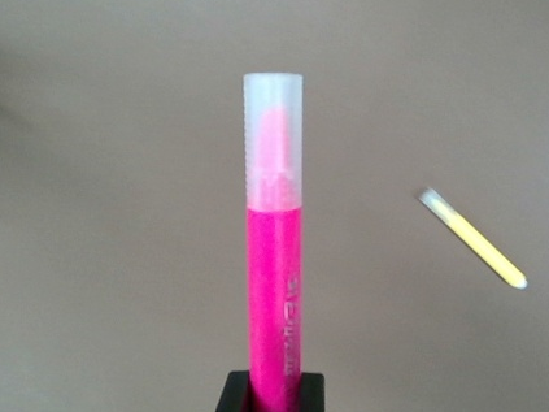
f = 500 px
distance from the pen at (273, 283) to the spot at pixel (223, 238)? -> 0.382 m.
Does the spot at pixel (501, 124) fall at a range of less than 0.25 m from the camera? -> Nope.
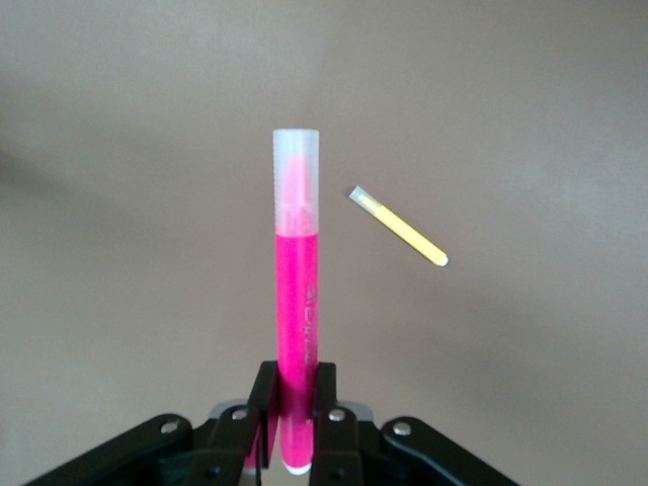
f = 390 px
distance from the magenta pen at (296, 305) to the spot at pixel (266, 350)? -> 0.375 m.
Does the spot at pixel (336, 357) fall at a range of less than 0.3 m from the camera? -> Nope.
